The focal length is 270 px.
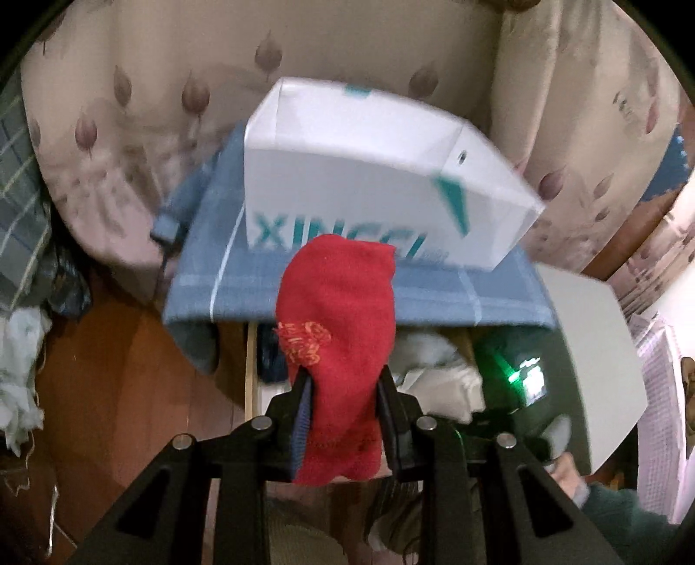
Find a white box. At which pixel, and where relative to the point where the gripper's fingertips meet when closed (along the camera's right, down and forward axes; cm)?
(369, 174), offset (2.0, -12.8, 5.3)

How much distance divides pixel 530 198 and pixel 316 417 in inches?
11.75

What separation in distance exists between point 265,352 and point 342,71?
1.691 feet

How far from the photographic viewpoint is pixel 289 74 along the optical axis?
14.51 inches

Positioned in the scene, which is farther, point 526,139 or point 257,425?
point 526,139

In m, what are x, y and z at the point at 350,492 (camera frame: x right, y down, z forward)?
(0.019, 0.478, 0.535)

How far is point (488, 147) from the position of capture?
28.4cm

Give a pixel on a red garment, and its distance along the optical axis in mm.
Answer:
(337, 330), 107 mm

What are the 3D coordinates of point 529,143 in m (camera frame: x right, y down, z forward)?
(0.302, -0.251, 0.297)

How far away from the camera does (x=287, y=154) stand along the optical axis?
0.164 m

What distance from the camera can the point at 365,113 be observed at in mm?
324

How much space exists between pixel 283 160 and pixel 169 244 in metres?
0.428

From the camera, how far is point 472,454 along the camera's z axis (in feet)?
0.211

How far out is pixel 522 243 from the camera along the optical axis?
21.69 inches

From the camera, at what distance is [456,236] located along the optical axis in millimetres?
248

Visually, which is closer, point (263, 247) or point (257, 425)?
point (257, 425)

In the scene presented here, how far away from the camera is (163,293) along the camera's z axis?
0.542 metres

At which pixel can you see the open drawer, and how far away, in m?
(251, 365), 0.339 m

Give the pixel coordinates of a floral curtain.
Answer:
(130, 108)

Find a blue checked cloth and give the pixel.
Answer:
[347, 0]

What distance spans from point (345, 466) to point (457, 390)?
26.9cm

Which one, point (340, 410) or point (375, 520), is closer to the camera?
point (340, 410)
